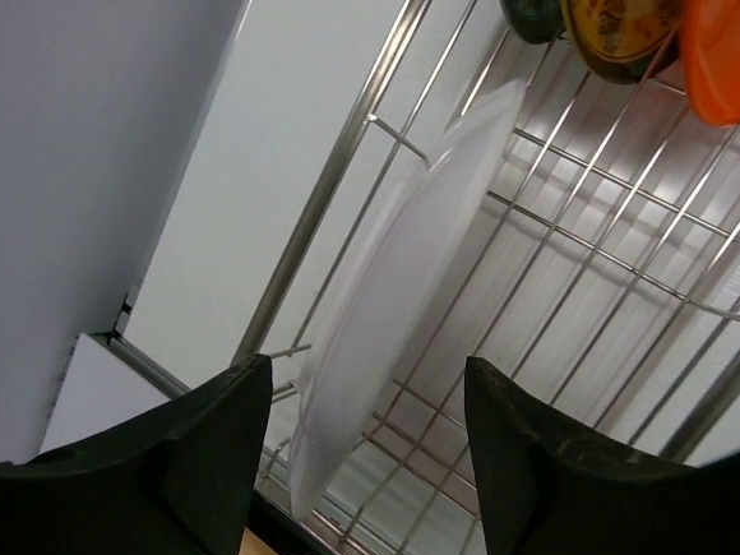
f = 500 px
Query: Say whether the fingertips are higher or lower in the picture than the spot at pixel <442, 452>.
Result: Higher
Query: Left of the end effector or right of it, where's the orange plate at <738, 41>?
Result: Right
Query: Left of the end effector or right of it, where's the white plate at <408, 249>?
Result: Right
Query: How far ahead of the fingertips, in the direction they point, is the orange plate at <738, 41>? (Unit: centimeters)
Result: 16.2 centimeters
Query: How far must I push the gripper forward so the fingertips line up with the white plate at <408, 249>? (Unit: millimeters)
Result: 16 millimeters
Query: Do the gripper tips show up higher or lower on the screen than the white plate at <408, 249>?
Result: Lower
